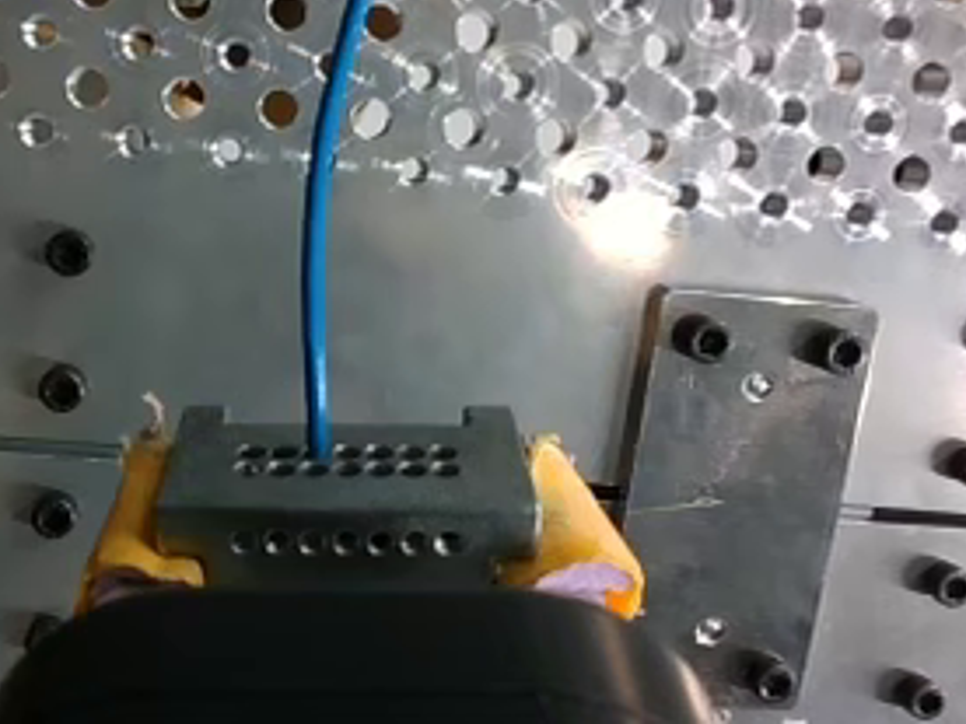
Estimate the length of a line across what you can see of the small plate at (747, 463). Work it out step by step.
True size ≈ 5.2 cm
Edges: (618, 470), (838, 514)
Apparent size = √((838 - 618)² + (514 - 470)²) = 224 px
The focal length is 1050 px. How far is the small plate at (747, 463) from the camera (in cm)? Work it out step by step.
Distance = focal length · true size / apparent size = 1050 · 5.2 / 224 = 24.4 cm
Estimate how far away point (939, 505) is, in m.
0.252
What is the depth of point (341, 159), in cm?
22.6
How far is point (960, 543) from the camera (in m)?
0.254
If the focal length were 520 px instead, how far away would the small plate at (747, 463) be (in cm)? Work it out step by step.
Distance = focal length · true size / apparent size = 520 · 5.2 / 224 = 12.1 cm
